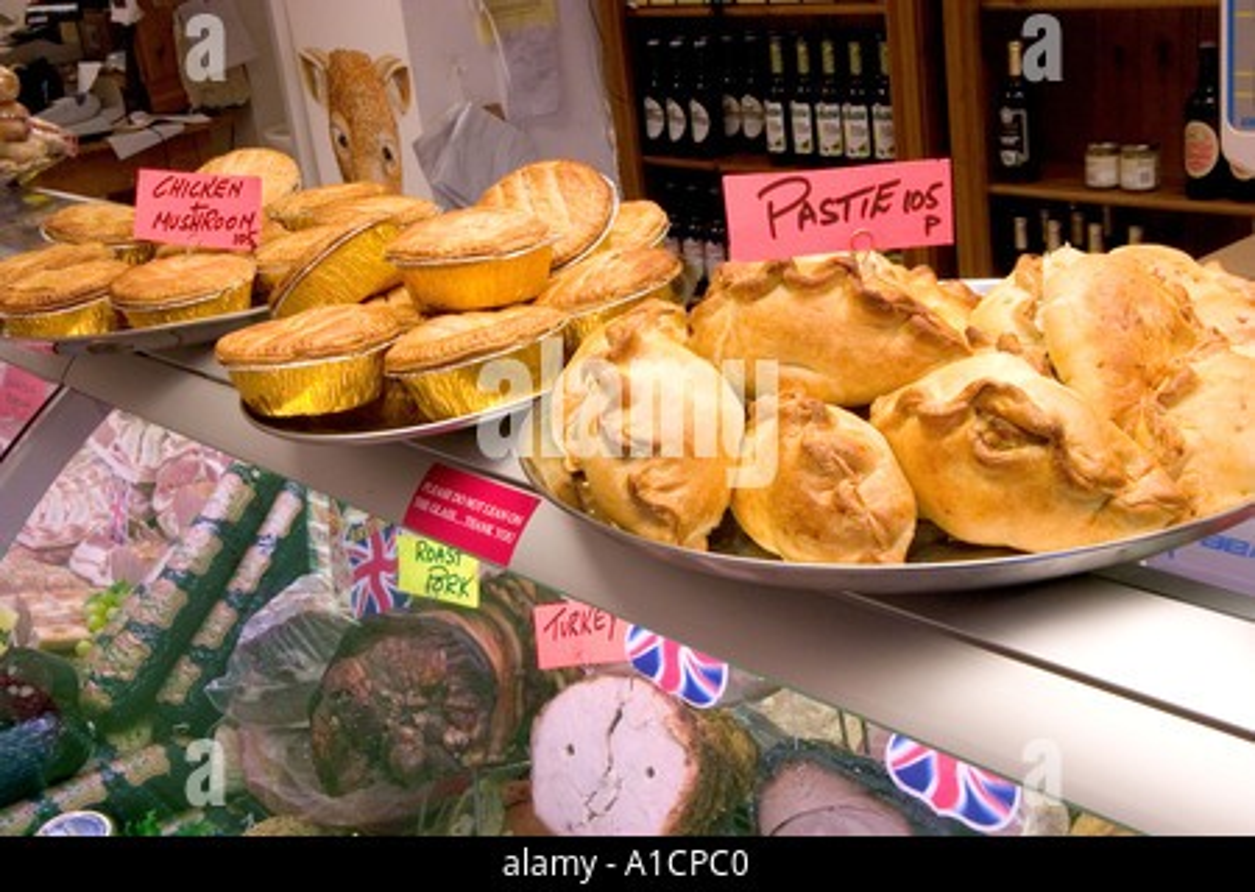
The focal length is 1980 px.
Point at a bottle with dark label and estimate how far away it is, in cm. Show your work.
Location: (1206, 132)
Edges: (1206, 43), (1206, 196)
Apparent size = 196 - 43 = 153 px
Actual size: about 22.6 cm
Depth = focal length * actual size / apparent size = 1980 * 22.6 / 153 = 292.5 cm
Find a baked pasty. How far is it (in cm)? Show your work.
Location: (1022, 461)
Edges: (874, 405), (1183, 517)
Apparent size = sqrt((1183 - 874)^2 + (517 - 405)^2) = 329 px
Actual size: about 17.3 cm
Depth = focal length * actual size / apparent size = 1980 * 17.3 / 329 = 104.1 cm
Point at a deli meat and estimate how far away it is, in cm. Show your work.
Location: (634, 762)
Edges: (531, 754), (751, 770)
Apparent size = sqrt((751 - 531)^2 + (770 - 754)^2) = 221 px
Actual size: about 16.8 cm
Depth = focal length * actual size / apparent size = 1980 * 16.8 / 221 = 150.5 cm
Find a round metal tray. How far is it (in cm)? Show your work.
Location: (375, 433)
Edges: (249, 422), (528, 411)
Apparent size = sqrt((528 - 249)^2 + (422 - 411)^2) = 279 px
Actual size: about 18.9 cm
Depth = focal length * actual size / apparent size = 1980 * 18.9 / 279 = 134.1 cm
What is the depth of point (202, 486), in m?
1.93
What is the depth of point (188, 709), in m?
1.80
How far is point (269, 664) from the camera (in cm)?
178.4
